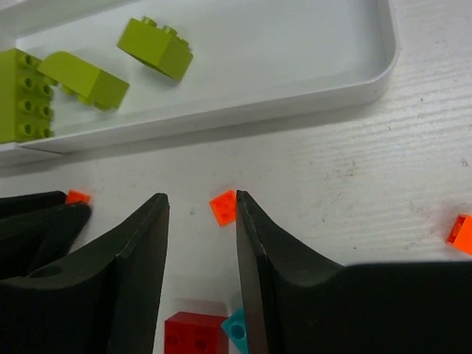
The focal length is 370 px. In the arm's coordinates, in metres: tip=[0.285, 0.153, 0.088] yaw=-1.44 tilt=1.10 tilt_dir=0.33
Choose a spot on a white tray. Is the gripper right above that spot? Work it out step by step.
White tray: at (280, 8)
Where the gripper would land: (250, 206)
Gap right in the picture ≈ 0.024 m
Gap up in the picture ≈ 0.114 m
Picture right, in the arm's axes = (cos(yaw), sin(yaw)) = (cos(-1.44), sin(-1.44)) = (0.130, -0.991)
Picture up, in the arm's axes = (-sin(yaw), cos(yaw)) = (0.991, 0.130)
Move = gap right × picture right + gap up × picture up = 0.024 × (0.130, -0.991) + 0.114 × (0.991, 0.130) = (0.116, -0.009) m
Goal = tip + move = (0.285, 0.153) + (0.116, -0.009) = (0.401, 0.144) m
Distance to move = √(0.116² + (-0.009)²) = 0.116 m
Lined up (within 0.02 m)? 0.116 ≥ 0.02, so no
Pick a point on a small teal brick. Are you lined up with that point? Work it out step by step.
Small teal brick: at (234, 327)
Where the gripper would land: (250, 206)
Gap right in the picture ≈ -0.006 m
Gap up in the picture ≈ -0.062 m
Picture right, in the arm's axes = (cos(yaw), sin(yaw)) = (cos(-1.44), sin(-1.44)) = (0.130, -0.991)
Picture up, in the arm's axes = (-sin(yaw), cos(yaw)) = (0.991, 0.130)
Move = gap right × picture right + gap up × picture up = -0.006 × (0.130, -0.991) + (-0.062) × (0.991, 0.130) = (-0.062, -0.002) m
Goal = tip + move = (0.285, 0.153) + (-0.062, -0.002) = (0.223, 0.151) m
Distance to move = √((-0.062)² + (-0.002)²) = 0.062 m
Lined up (within 0.02 m)? 0.062 ≥ 0.02, so no
